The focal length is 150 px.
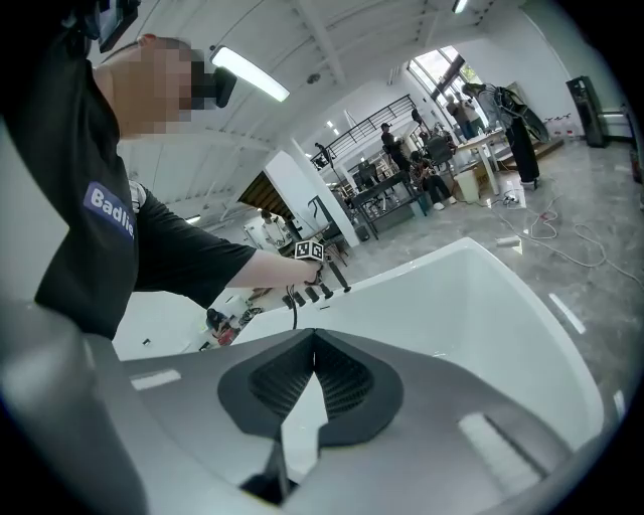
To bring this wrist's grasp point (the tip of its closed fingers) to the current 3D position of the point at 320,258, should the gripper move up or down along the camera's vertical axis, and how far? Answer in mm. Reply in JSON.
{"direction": "up", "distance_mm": 38}

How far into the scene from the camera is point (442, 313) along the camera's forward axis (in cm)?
45.4

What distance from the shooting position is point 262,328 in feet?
3.493

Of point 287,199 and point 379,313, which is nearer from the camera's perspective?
point 379,313

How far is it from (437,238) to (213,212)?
195.37 inches

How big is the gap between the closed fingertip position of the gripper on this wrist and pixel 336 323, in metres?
0.720

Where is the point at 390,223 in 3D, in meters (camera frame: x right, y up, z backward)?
(1.509, 0.639, -3.014)

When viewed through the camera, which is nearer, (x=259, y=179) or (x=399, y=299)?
(x=399, y=299)

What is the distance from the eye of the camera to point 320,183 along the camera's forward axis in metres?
2.941

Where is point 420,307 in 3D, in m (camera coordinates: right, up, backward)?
(0.395, -0.210, -0.517)

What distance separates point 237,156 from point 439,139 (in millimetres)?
3726

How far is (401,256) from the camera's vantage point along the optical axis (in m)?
1.758

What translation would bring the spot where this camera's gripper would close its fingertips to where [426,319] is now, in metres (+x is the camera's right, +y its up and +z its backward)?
(0.420, -0.201, -0.386)

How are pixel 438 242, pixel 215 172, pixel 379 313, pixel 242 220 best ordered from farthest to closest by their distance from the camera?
pixel 242 220
pixel 215 172
pixel 438 242
pixel 379 313

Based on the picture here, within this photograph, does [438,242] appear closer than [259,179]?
Yes

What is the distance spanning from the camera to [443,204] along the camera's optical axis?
6.904 feet

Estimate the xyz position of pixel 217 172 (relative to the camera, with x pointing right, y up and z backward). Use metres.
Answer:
(-2.170, 1.739, -2.660)

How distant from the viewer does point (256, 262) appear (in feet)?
1.288

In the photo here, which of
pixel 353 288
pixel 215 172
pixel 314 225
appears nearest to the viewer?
pixel 353 288

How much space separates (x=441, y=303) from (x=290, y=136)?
3571 mm

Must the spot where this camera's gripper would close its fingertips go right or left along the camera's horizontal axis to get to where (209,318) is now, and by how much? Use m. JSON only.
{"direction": "left", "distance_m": 2.185}

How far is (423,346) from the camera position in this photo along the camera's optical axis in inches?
18.79

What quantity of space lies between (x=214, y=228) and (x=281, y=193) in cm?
256.7

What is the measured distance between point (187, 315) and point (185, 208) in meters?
2.648

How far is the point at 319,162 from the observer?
7.791 m

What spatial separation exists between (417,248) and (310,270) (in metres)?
1.693

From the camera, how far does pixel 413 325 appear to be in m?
0.520
